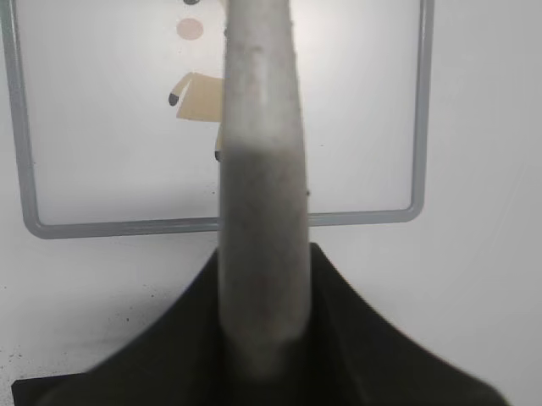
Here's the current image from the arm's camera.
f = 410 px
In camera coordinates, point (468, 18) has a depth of 232 mm.
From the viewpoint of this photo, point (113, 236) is 235 mm away.
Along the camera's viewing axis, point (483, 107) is 242 mm out.
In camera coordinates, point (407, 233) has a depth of 253 mm.
